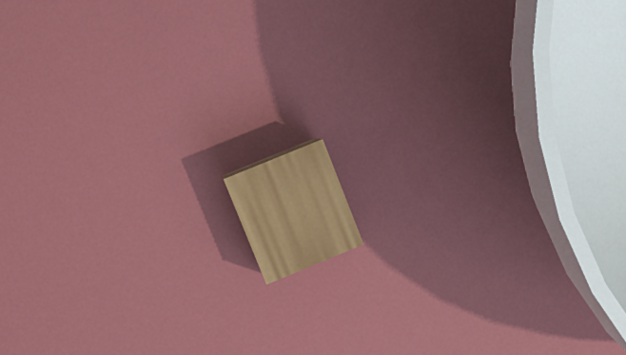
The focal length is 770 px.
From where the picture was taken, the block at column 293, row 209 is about 18.5 cm away.
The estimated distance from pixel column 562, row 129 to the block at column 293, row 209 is 6.9 cm.
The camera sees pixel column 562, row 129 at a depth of 19.1 cm.
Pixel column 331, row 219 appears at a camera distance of 18.6 cm.
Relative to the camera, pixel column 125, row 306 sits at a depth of 19.5 cm.
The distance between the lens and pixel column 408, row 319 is 20.5 cm.
